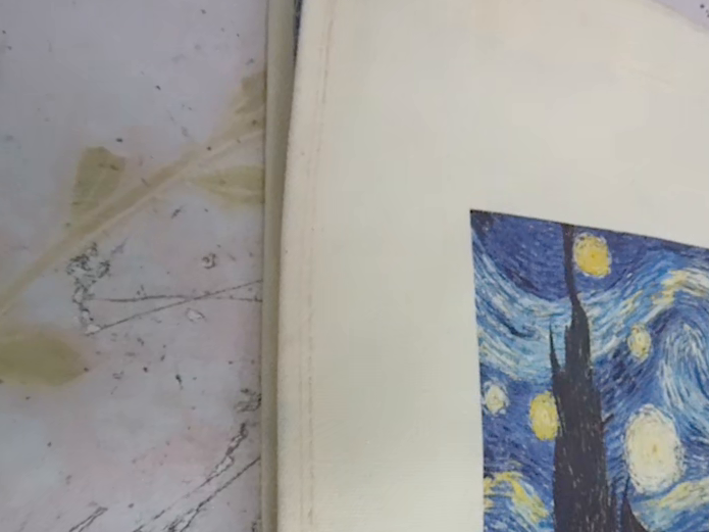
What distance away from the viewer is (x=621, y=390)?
0.809 feet

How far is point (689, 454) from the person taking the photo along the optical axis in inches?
9.83

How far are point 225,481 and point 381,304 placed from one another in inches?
2.84

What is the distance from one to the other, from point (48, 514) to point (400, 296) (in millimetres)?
121

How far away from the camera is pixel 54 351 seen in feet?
0.682

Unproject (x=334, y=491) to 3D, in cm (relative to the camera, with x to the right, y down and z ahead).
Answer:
(-0.5, 6.5, 20.8)

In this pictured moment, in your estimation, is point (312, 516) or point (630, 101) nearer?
point (312, 516)

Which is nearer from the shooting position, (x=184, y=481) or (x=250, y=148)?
(x=184, y=481)

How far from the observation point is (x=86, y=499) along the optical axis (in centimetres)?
20.3

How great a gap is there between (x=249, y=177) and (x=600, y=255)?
0.433 ft

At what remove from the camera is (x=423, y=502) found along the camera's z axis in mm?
216

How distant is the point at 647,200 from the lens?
269mm

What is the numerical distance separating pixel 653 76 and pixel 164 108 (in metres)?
0.187

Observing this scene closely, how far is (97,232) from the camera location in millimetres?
217

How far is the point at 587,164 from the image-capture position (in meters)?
0.262

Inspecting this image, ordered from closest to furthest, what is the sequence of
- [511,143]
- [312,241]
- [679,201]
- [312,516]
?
1. [312,516]
2. [312,241]
3. [511,143]
4. [679,201]

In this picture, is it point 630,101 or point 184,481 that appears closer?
point 184,481

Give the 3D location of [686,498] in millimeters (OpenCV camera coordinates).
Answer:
(128, 84, 244)

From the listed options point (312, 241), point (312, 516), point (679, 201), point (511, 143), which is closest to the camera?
point (312, 516)

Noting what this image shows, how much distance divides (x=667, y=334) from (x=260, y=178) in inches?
6.47

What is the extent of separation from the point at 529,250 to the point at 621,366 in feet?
0.178

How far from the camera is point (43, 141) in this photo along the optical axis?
21.8 centimetres

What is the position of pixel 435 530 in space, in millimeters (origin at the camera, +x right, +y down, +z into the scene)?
(27, 80, 215)
